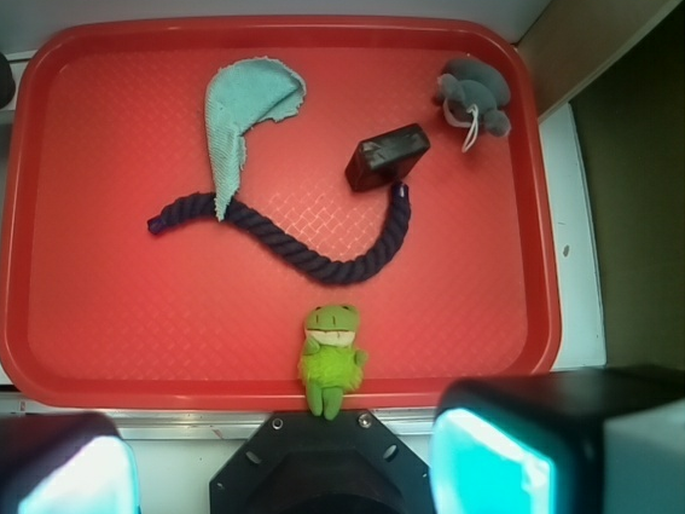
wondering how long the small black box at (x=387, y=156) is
0.064 meters

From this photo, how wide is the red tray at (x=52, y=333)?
0.410 meters

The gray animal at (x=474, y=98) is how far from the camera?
0.280 meters

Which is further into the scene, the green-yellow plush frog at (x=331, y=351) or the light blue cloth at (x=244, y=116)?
the light blue cloth

